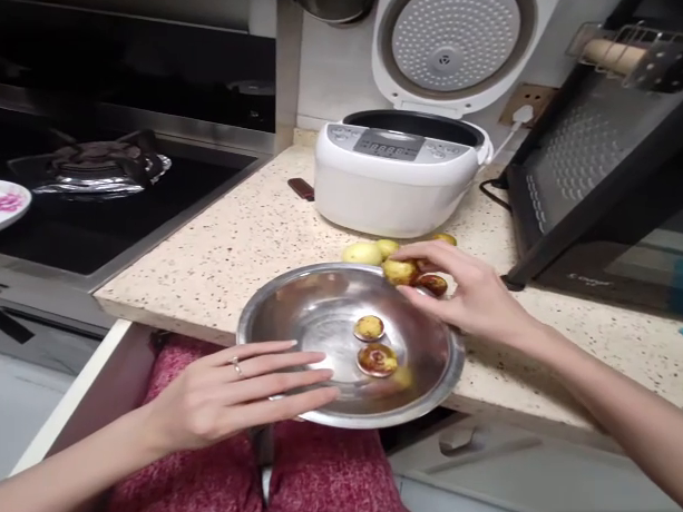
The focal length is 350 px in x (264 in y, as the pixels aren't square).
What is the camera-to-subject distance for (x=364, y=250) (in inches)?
17.22

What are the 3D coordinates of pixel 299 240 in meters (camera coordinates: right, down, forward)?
(-0.061, -0.030, 0.502)

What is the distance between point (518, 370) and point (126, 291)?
43.7 cm

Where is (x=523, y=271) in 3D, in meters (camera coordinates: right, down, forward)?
(0.232, 0.027, 0.456)

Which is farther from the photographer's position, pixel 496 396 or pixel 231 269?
pixel 231 269

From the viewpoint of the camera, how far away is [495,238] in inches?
22.45

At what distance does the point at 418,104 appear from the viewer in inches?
23.09

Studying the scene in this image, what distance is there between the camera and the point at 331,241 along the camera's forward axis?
50.7cm

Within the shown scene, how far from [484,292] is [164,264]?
36.6 centimetres

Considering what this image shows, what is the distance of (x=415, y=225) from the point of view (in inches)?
19.54

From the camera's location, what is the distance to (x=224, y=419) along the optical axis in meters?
0.23

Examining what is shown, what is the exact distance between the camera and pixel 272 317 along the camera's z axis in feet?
1.09

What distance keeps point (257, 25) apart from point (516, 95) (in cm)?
46.1

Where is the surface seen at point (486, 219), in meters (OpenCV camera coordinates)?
(0.253, -0.085, 0.614)

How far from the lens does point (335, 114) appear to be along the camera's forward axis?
2.379 ft

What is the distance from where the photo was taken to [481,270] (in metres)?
0.30

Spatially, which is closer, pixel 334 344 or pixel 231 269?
pixel 334 344

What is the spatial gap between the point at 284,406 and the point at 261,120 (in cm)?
90.1

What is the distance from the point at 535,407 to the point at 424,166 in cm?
34.0

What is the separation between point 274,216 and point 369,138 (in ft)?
0.71
